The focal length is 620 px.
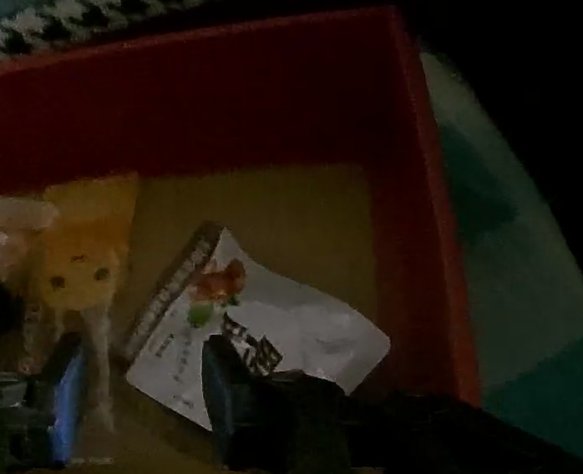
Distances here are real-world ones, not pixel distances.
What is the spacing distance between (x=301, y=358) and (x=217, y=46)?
0.112 metres

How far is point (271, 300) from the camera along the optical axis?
0.202 meters

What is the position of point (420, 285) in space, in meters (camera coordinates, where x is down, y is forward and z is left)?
(0.014, 0.181, -0.038)

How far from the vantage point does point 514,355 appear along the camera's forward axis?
0.207 m

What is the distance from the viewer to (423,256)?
0.582 ft

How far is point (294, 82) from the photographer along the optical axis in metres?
0.227

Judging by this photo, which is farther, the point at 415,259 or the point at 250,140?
the point at 250,140

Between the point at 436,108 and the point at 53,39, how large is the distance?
168 mm

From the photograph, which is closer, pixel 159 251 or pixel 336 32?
pixel 336 32

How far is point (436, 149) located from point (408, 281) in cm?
4.8

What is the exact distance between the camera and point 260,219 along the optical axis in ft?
0.805

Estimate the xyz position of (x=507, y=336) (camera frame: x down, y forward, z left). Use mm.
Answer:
(35, 211, -78)

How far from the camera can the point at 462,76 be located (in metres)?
0.274

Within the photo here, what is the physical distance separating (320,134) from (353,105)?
1.9 cm

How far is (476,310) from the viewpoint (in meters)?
0.218

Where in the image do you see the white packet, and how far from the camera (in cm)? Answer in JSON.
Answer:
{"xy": [256, 334], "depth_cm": 19.9}

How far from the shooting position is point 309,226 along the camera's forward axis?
242mm
